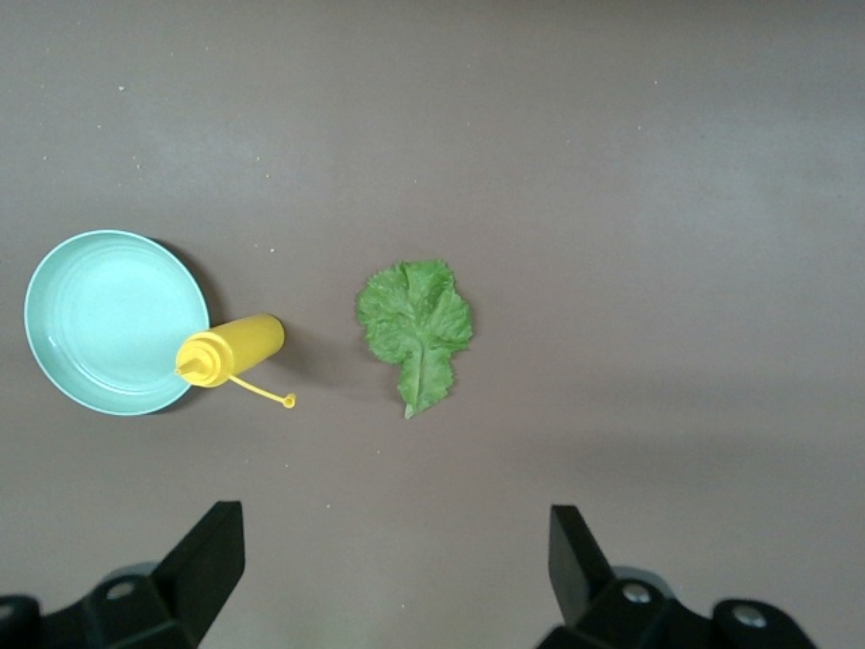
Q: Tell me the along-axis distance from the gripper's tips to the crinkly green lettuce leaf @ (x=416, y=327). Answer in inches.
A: 15.3 inches in the pointing direction.
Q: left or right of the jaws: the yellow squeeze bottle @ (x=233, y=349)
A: That's left.
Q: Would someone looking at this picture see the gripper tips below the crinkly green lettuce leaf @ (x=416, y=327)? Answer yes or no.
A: Yes.
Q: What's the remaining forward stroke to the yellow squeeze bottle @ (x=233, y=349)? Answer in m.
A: Roughly 0.288 metres ahead of the tips.
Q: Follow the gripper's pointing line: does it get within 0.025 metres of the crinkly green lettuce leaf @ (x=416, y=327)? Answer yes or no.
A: yes
